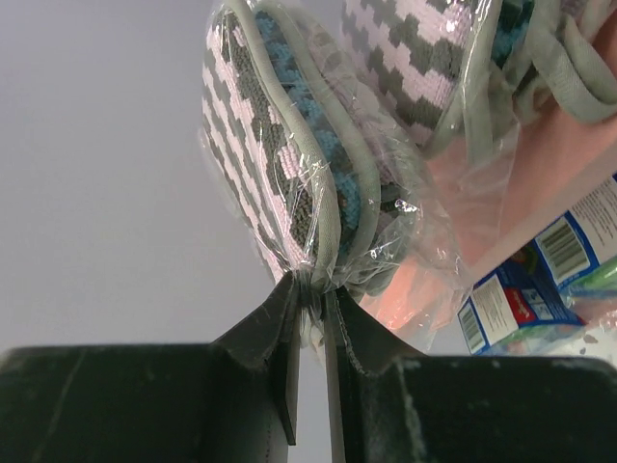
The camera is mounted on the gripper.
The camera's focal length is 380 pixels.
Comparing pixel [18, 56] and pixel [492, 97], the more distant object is pixel [18, 56].
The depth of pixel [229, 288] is 19.5 inches.
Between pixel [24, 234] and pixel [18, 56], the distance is 7.7 inches.
